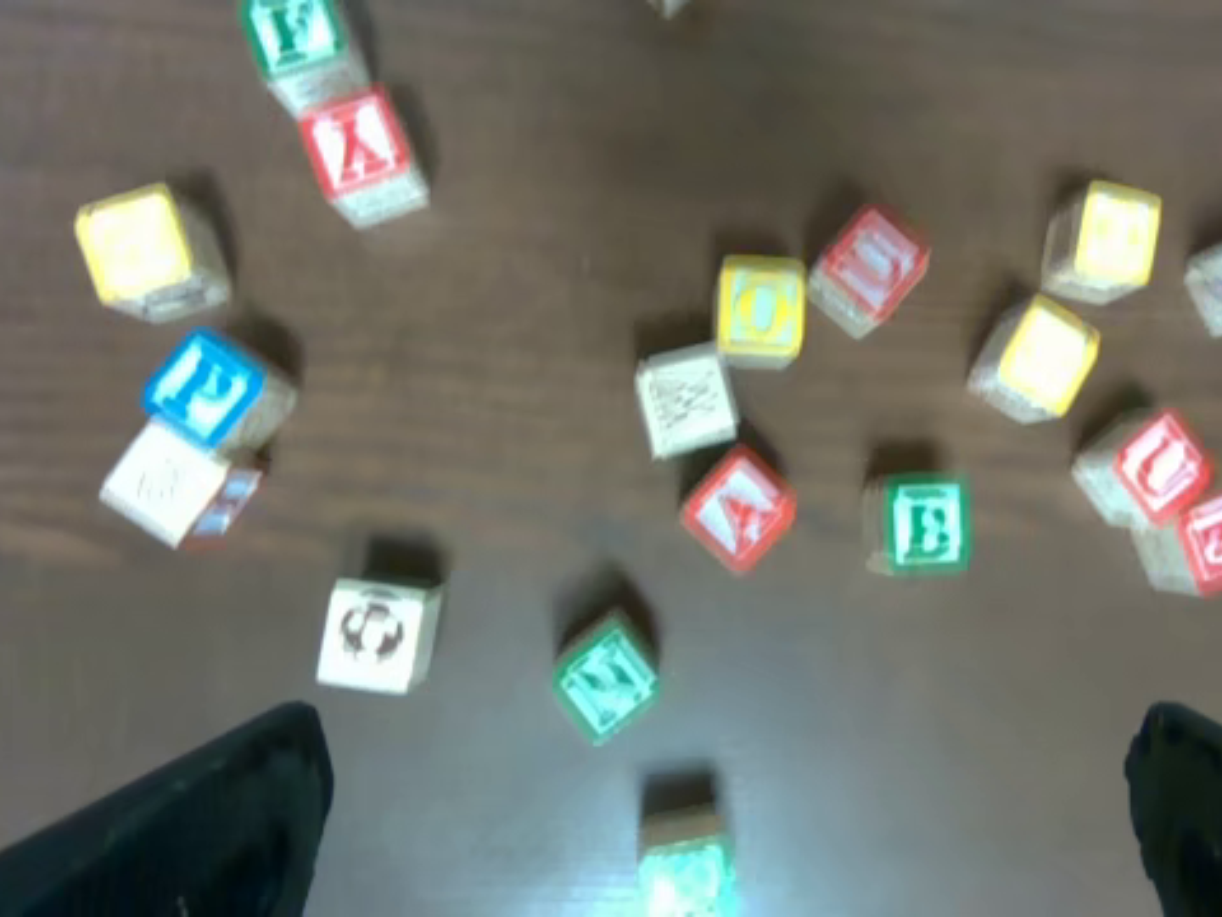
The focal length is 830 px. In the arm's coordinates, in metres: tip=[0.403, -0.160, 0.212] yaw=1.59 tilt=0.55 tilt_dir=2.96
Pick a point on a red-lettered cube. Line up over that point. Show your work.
Red-lettered cube: at (742, 505)
Spot straight below the gripper: (646, 592)
Gap right in the image: about 0.032 m
Gap up in the image: about 0.032 m
Image right, in the arm's axes = (cos(yaw), sin(yaw)) = (cos(1.59), sin(1.59)) = (-0.019, 1.000)
Image up, in the arm's axes = (-sin(yaw), cos(yaw)) = (-1.000, -0.019)
Move = gap right * image right + gap up * image up = 0.032 * (-0.019, 1.000) + 0.032 * (-1.000, -0.019) = (-0.033, 0.031) m
Goal = tip + move = (0.403, -0.160) + (-0.033, 0.031) = (0.370, -0.129) m
Distance to move = sqrt((-0.033)^2 + 0.031^2) = 0.045 m
Lined up to begin with (within 0.02 m)? 0.045 >= 0.02, so no
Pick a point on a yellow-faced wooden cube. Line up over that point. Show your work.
Yellow-faced wooden cube: at (151, 253)
Spot straight below the gripper: (646, 592)
Gap right in the image: about -0.167 m
Gap up in the image: about 0.113 m
Image right, in the arm's axes = (cos(yaw), sin(yaw)) = (cos(1.59), sin(1.59)) = (-0.019, 1.000)
Image up, in the arm's axes = (-sin(yaw), cos(yaw)) = (-1.000, -0.019)
Move = gap right * image right + gap up * image up = -0.167 * (-0.019, 1.000) + 0.113 * (-1.000, -0.019) = (-0.110, -0.169) m
Goal = tip + move = (0.403, -0.160) + (-0.110, -0.169) = (0.293, -0.329) m
Distance to move = sqrt((-0.110)^2 + (-0.169)^2) = 0.202 m
Lined up to begin with (within 0.02 m)? 0.202 >= 0.02, so no
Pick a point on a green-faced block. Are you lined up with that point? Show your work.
Green-faced block: at (604, 683)
Spot straight below the gripper: (646, 592)
Gap right in the image: about -0.015 m
Gap up in the image: about -0.028 m
Image right, in the arm's axes = (cos(yaw), sin(yaw)) = (cos(1.59), sin(1.59)) = (-0.019, 1.000)
Image up, in the arm's axes = (-sin(yaw), cos(yaw)) = (-1.000, -0.019)
Move = gap right * image right + gap up * image up = -0.015 * (-0.019, 1.000) + (-0.028) * (-1.000, -0.019) = (0.028, -0.014) m
Goal = tip + move = (0.403, -0.160) + (0.028, -0.014) = (0.431, -0.174) m
Distance to move = sqrt(0.028^2 + (-0.014)^2) = 0.031 m
Lined up (within 0.02 m)? 0.031 >= 0.02, so no
